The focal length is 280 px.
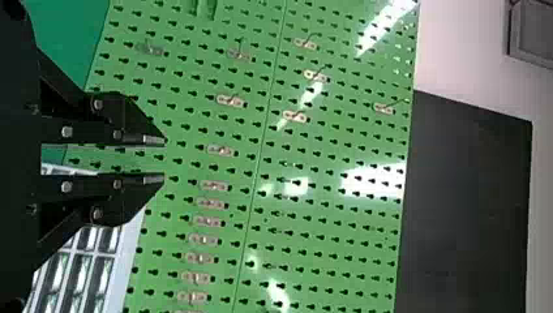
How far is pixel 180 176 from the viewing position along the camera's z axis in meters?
0.775

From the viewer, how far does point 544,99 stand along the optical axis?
126.7 centimetres

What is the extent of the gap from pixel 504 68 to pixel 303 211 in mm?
1157

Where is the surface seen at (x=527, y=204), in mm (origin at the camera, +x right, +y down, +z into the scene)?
(1000, 181, 1107)

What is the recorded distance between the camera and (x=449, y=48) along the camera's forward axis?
1.189m

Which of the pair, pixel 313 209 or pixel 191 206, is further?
pixel 313 209

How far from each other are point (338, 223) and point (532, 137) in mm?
1032

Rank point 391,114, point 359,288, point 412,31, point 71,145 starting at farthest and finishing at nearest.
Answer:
point 412,31 → point 391,114 → point 359,288 → point 71,145

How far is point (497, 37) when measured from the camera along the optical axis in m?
1.257

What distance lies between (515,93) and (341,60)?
0.896m

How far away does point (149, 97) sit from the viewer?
782 mm

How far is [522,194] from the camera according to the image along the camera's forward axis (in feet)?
3.630

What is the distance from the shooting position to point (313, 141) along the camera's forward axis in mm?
877

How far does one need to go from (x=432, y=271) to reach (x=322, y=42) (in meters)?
0.887

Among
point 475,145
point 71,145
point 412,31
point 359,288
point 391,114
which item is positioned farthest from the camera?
point 475,145

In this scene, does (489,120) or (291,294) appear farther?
(489,120)

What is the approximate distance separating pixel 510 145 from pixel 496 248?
41.4 centimetres

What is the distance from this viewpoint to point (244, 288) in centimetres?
77.7

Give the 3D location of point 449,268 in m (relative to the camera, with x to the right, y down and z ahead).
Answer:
(0.628, 0.396, 1.009)

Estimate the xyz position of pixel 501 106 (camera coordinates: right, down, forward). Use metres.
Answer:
(0.977, -0.226, 1.206)

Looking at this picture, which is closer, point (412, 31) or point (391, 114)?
point (391, 114)

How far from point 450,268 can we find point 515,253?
299 millimetres

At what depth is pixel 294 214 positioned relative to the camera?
0.847 m
